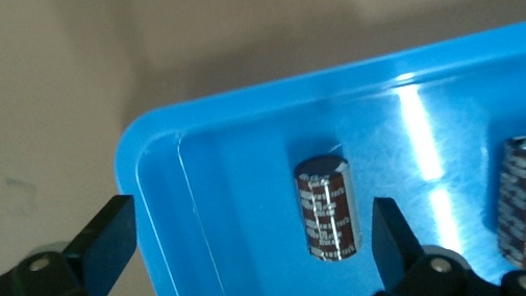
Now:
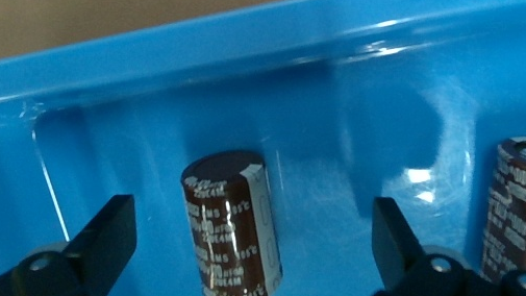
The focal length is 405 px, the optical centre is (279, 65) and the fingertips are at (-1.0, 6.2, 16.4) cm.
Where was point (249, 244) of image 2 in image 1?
[344, 216]
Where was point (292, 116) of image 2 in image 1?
[362, 131]
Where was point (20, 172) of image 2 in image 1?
[172, 175]
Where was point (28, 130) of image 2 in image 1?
[175, 147]
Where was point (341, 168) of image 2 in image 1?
[397, 164]
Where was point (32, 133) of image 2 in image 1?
[177, 149]
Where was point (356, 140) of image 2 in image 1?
[406, 145]
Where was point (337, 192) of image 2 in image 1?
[395, 180]
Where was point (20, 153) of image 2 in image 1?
[171, 163]
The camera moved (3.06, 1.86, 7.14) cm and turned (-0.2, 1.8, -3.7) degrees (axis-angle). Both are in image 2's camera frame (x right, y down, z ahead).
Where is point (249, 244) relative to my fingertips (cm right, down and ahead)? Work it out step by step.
In image 1: (344, 216)
Lens distortion: small
With the camera's turn undone = (344, 216) rotated by (0.2, -1.8, 3.7) degrees = (321, 217)
Shift in x = 321 - 249 = 72 px
Pixels from centre = 321 - 279 = 42 px
Depth = (focal length * move right - pixels from centre * move ahead) / shift = (405 * 3.06 - 42 * 7.14) / 72 = (1239.3 - 299.88) / 72 = 939.42 / 72 = 13.0 cm
Right of the camera = (x - centre x) * depth / focal length = (249 - 279) * 13.0 / 405 = -1.0 cm
Down from the camera = (y - centre y) * depth / focal length = (244 - 65) * 13.0 / 405 = 5.7 cm
Offset = (right, down, depth) - fingertips = (-1.0, 5.7, 13.0) - (-1.0, 6.2, 16.4) = (0.0, -0.5, -3.4) cm
Between the fingers? maybe
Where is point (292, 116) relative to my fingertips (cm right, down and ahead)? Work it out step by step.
In image 1: (362, 131)
Lens distortion: small
With the camera's turn undone = (362, 131) rotated by (0.2, -1.8, 3.7) degrees = (344, 134)
Shift in x = 344 - 292 = 52 px
Pixels from centre = 344 - 279 = 65 px
Depth = (focal length * move right - pixels from centre * move ahead) / shift = (405 * 3.06 - 65 * 7.14) / 52 = (1239.3 - 464.1) / 52 = 775.2 / 52 = 14.9 cm
Right of the camera = (x - centre x) * depth / focal length = (292 - 279) * 14.9 / 405 = 0.5 cm
Down from the camera = (y - centre y) * depth / focal length = (116 - 65) * 14.9 / 405 = 1.9 cm
Offset = (right, down, depth) - fingertips = (0.5, 1.9, 14.9) - (-1.0, 6.2, 16.4) = (1.5, -4.3, -1.5) cm
Between the fingers? no
